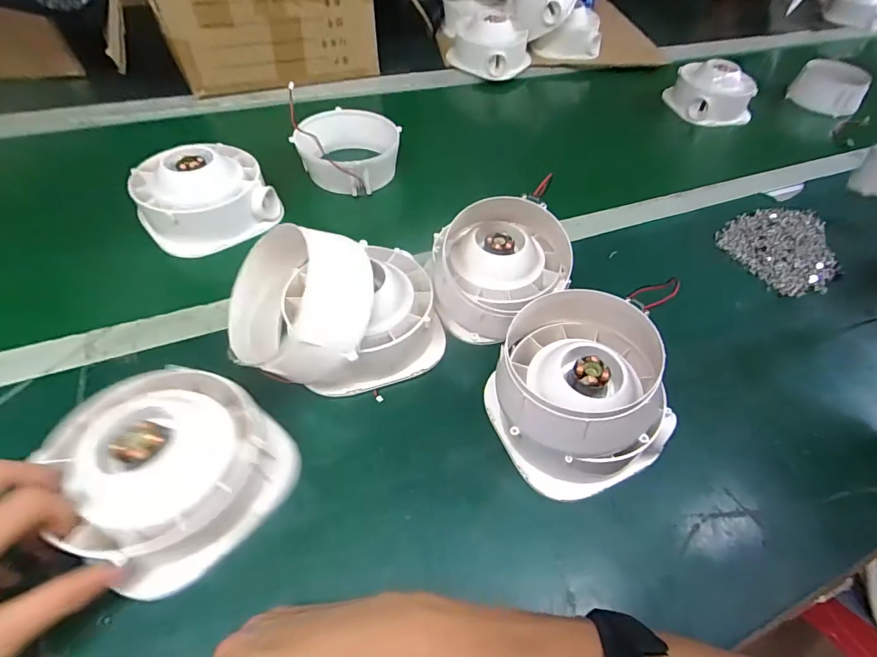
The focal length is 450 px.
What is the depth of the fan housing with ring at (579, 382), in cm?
36.1
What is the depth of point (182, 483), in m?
0.274
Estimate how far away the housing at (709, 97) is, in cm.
78.5
